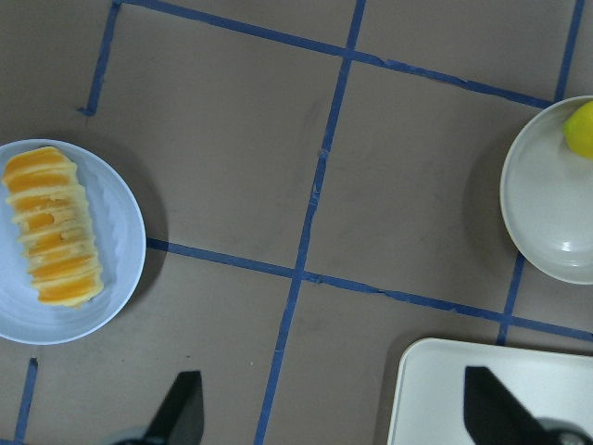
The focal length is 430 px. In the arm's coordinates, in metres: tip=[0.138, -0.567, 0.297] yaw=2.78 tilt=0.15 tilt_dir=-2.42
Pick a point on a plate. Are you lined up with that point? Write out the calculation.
Plate: pixel (547, 181)
Going straight down, the gripper lands at: (291, 283)
Gap right in the image ≈ 0.282 m
Gap up in the image ≈ 0.106 m
Image right, in the arm's axes = (cos(yaw), sin(yaw)) = (cos(2.78), sin(2.78)) = (-0.935, 0.354)
Image up, in the arm's axes = (-sin(yaw), cos(yaw)) = (-0.354, -0.935)
Move = gap right × image right + gap up × image up = 0.282 × (-0.935, 0.354) + 0.106 × (-0.354, -0.935) = (-0.301, 0.001) m
New position = tip + move = (0.138, -0.567) + (-0.301, 0.001) = (-0.163, -0.566) m
Distance to move = √((-0.301)² + 0.001²) = 0.301 m
Lined up (within 0.02 m)? 0.301 ≥ 0.02, so no
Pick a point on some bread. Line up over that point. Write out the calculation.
Bread: pixel (48, 201)
Going straight down, the gripper lands at: (291, 283)
Gap right in the image ≈ -0.225 m
Gap up in the image ≈ 0.087 m
Image right, in the arm's axes = (cos(yaw), sin(yaw)) = (cos(2.78), sin(2.78)) = (-0.935, 0.354)
Image up, in the arm's axes = (-sin(yaw), cos(yaw)) = (-0.354, -0.935)
Move = gap right × image right + gap up × image up = -0.225 × (-0.935, 0.354) + 0.087 × (-0.354, -0.935) = (0.180, -0.161) m
New position = tip + move = (0.138, -0.567) + (0.180, -0.161) = (0.318, -0.728) m
Distance to move = √(0.180² + (-0.161)²) = 0.241 m
Lined up before moving (within 0.02 m)? 0.241 ≥ 0.02, so no
